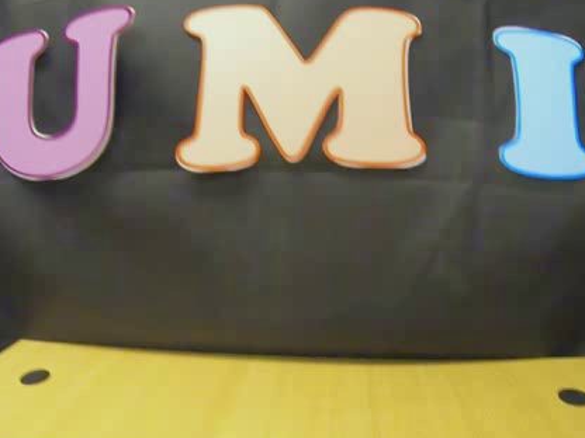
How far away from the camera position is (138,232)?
670mm

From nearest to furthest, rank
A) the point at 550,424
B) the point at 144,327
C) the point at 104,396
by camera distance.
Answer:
the point at 550,424 → the point at 104,396 → the point at 144,327

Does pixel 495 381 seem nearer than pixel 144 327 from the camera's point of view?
Yes

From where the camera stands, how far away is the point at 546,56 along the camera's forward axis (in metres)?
0.58

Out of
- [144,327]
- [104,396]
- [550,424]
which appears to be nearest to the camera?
[550,424]

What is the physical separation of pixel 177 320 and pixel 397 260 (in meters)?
0.36

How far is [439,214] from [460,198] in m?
0.04

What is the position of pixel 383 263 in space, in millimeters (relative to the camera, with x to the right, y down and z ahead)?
(133, 72, 648)

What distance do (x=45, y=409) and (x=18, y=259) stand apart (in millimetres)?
323

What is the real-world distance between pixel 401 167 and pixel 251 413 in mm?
430

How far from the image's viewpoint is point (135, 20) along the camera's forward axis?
60.9cm

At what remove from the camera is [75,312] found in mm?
715

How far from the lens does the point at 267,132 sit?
2.053 ft

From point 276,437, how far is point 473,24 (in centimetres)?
70.4

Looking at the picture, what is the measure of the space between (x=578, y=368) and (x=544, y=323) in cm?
10.8

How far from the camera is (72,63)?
622 millimetres

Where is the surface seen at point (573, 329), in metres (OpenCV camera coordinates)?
(0.474, 0.192, 0.632)

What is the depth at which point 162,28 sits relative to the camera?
23.98 inches

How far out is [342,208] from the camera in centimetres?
63.6

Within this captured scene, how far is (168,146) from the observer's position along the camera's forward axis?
639 millimetres

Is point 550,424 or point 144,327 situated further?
point 144,327

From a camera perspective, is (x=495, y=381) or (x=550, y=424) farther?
(x=495, y=381)

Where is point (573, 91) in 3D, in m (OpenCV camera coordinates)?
(0.421, -0.255, 0.588)
